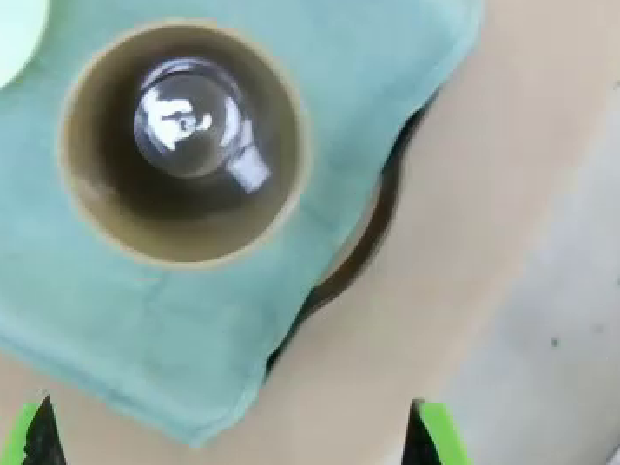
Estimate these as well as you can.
what is distance of pixel (589, 210) to the camera
(1) 244 cm
(2) 146 cm
Answer: (2) 146 cm
How far from the camera would you say pixel (488, 387) is?
(1) 151 cm
(2) 273 cm
Answer: (1) 151 cm
From the camera, how far is pixel (374, 108)?
(1) 37 cm
(2) 81 cm
(3) 54 cm
Answer: (1) 37 cm
